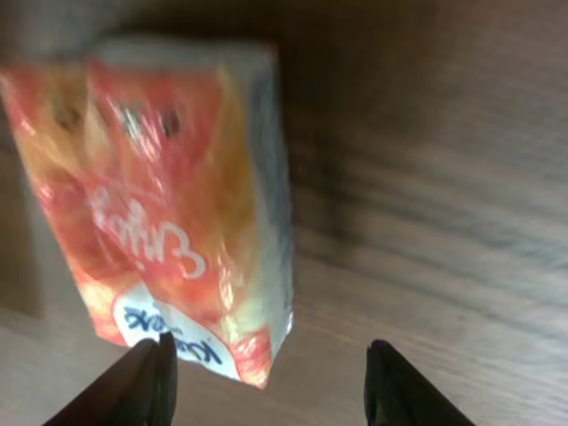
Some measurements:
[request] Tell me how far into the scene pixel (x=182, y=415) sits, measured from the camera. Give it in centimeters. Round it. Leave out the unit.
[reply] 18
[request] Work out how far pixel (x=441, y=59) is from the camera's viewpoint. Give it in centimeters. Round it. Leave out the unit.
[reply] 9
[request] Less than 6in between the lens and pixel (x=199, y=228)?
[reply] Yep
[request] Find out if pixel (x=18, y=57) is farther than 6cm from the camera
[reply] Yep
